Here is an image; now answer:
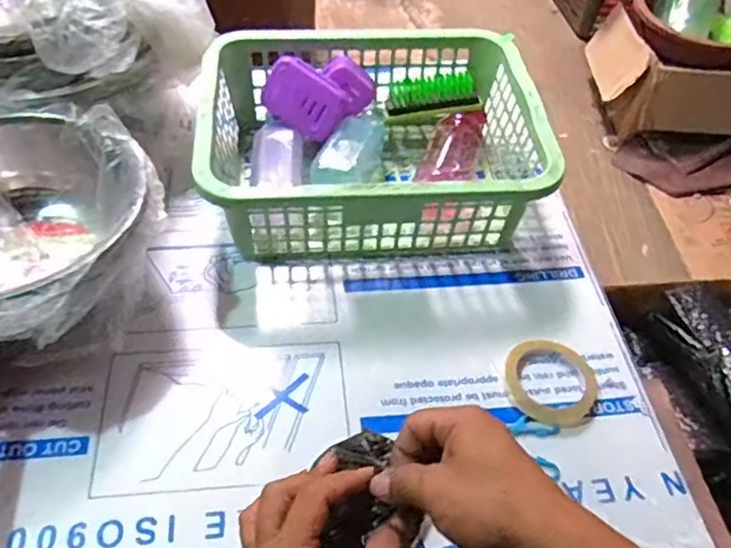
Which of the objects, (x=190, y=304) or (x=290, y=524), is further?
(x=190, y=304)

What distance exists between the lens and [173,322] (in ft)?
2.322

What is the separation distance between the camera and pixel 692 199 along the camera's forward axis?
157.2 centimetres

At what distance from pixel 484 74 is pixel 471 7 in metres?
1.230

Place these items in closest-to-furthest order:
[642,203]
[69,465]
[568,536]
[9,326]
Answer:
[568,536] < [9,326] < [69,465] < [642,203]

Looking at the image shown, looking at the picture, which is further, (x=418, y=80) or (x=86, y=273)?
(x=418, y=80)

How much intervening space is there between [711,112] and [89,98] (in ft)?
4.969

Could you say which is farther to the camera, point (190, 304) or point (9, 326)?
point (190, 304)

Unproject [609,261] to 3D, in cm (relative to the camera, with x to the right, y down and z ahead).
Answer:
(56.2, -2.9, 147.0)

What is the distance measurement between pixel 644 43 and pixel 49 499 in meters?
1.567

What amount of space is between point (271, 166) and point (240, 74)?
0.518 ft

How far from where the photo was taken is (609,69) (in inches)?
63.49

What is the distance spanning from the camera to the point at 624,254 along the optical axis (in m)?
1.473

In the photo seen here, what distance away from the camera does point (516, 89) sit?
80.2 cm

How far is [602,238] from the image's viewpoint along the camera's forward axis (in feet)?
4.916

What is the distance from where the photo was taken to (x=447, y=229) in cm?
78.6

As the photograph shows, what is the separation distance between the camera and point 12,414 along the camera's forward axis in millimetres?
620

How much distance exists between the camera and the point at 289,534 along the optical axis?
13.68 inches

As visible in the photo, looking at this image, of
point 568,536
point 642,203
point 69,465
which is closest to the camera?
point 568,536

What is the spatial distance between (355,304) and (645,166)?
1182mm

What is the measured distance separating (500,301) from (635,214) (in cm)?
92.3

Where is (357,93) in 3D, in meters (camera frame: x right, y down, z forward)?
(-0.011, -0.242, 0.851)

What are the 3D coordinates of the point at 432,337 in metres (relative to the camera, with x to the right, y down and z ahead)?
(0.077, 0.073, 0.734)
